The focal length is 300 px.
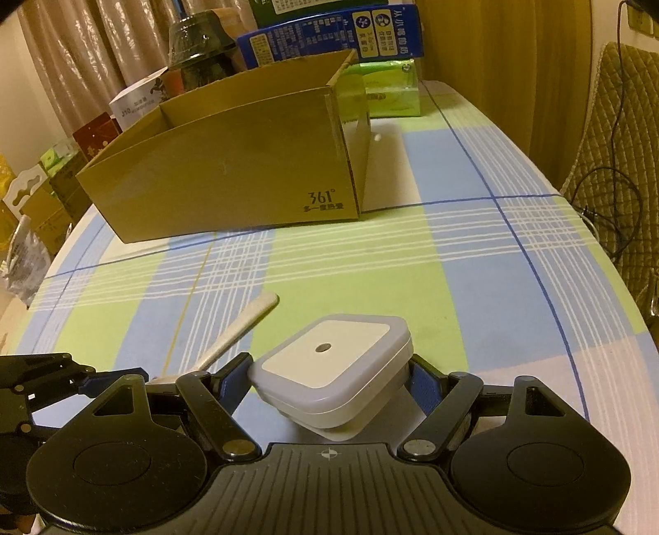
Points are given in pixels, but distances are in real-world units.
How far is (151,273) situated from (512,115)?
811 millimetres

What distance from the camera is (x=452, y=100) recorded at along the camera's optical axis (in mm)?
442

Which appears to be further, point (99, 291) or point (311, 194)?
point (99, 291)

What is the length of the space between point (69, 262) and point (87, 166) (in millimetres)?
207

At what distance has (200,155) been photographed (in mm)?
239

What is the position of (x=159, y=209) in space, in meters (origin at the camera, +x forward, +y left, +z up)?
(0.301, 0.189, 0.084)

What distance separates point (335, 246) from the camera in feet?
0.87

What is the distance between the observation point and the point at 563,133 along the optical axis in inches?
22.94

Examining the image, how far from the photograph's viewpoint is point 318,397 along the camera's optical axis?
9.4 cm

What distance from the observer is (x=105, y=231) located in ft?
1.35

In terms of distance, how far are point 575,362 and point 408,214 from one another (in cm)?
18.9

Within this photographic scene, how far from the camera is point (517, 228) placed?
232 mm

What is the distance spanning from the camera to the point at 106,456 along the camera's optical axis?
0.144ft

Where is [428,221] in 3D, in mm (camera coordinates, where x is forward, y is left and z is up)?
(260, -89, 56)

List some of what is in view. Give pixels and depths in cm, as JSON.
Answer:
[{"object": "checked tablecloth", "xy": [474, 264], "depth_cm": 21.9}]

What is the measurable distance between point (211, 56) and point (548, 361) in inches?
21.59

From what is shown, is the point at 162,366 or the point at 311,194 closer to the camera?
the point at 162,366

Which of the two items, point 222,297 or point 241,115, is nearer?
point 241,115
